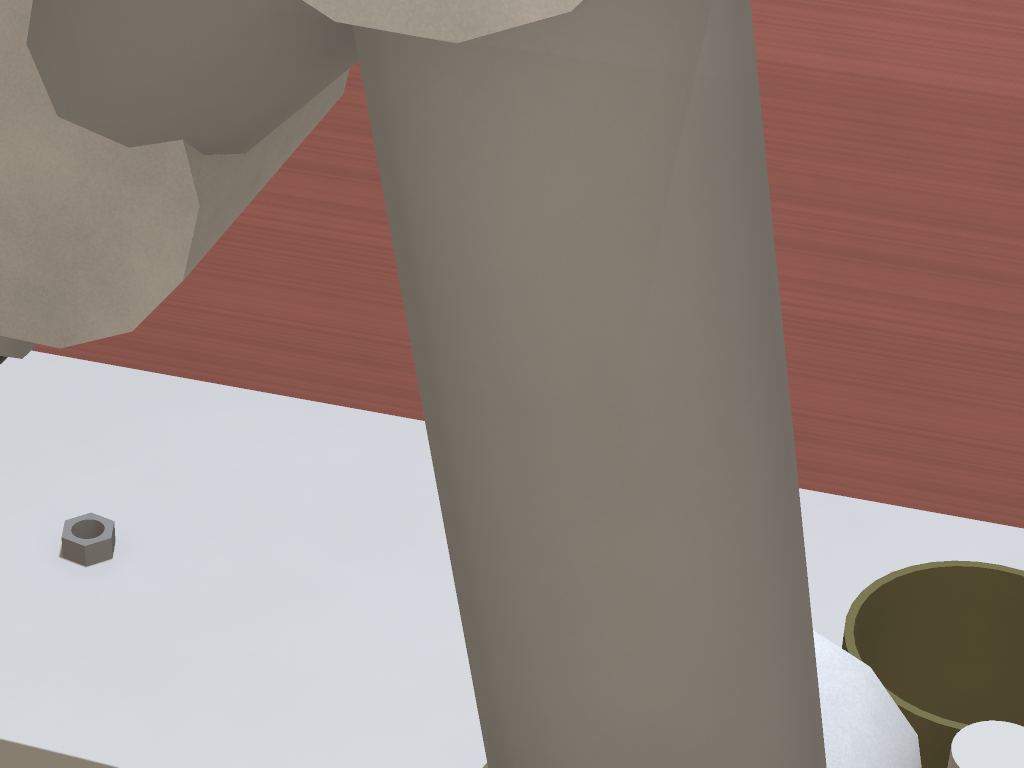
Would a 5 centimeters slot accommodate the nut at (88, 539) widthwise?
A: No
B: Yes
B
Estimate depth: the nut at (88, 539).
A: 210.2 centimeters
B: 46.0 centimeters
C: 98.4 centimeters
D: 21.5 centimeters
C
